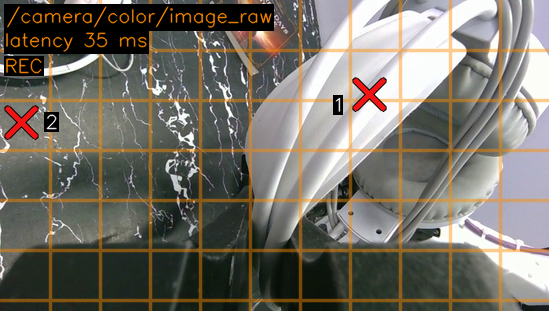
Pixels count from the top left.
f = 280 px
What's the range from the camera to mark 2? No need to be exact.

Mark 2 sits 0.28 m from the camera.

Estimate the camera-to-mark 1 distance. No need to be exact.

Mark 1 is at a depth of 0.08 m.

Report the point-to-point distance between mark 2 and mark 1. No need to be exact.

The Euclidean distance from mark 2 to mark 1 measures 0.34 m.

